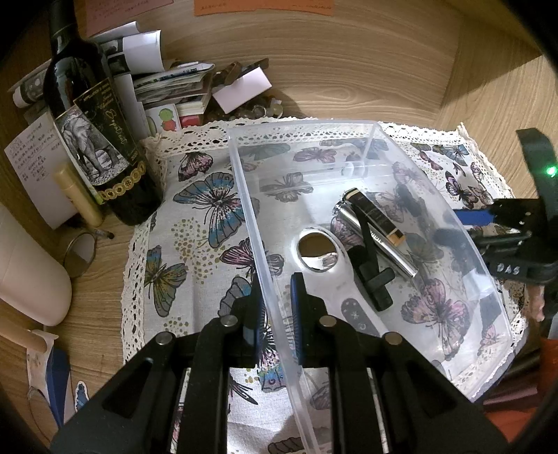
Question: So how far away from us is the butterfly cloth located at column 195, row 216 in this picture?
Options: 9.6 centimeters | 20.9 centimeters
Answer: 20.9 centimeters

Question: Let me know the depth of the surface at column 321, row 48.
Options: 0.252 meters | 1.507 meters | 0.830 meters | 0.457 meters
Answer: 0.252 meters

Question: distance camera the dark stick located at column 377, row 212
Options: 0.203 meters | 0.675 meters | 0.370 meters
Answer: 0.203 meters

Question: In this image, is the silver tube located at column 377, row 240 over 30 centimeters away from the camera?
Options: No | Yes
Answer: No

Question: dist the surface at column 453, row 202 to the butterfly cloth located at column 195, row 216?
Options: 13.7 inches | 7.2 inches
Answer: 13.7 inches

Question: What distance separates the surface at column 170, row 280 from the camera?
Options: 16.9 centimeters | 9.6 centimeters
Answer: 16.9 centimeters

